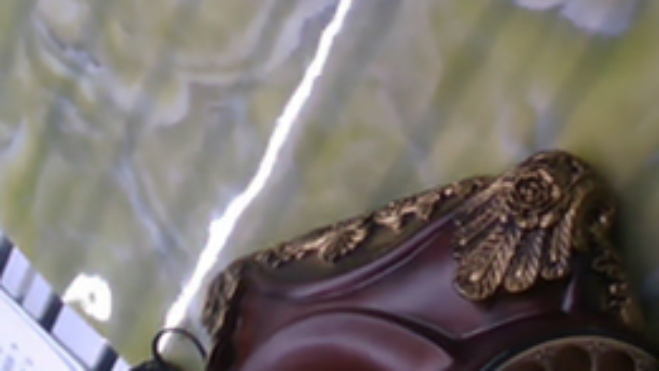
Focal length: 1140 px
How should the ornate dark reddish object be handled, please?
Gently, without snagging the raised decoration.
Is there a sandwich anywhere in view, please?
No, there isn't.
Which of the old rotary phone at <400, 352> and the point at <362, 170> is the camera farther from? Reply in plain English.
Of the old rotary phone at <400, 352> and the point at <362, 170>, the more distant from the viewpoint is the point at <362, 170>.
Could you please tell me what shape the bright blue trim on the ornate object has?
The trim is actually bronze or gold-toned, with raised floral and leafy shapes.
